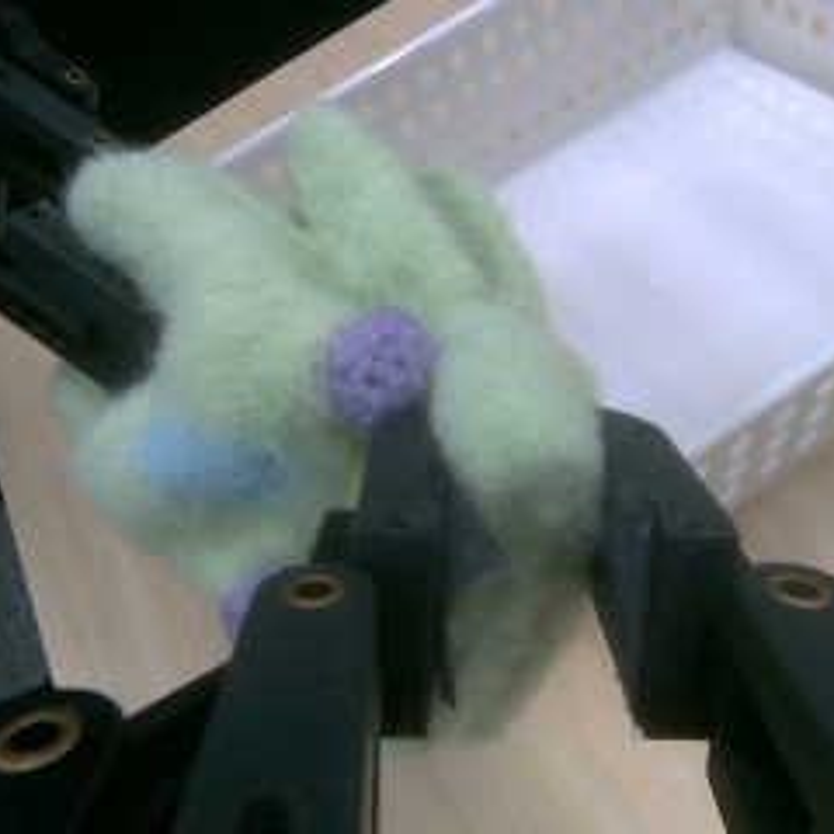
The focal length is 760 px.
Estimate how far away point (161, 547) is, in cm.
9.9
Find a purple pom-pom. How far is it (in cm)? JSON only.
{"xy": [383, 345], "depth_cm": 8.9}
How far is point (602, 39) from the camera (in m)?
0.34
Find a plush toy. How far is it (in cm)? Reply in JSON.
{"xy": [352, 304], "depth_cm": 9.5}
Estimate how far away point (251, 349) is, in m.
0.09
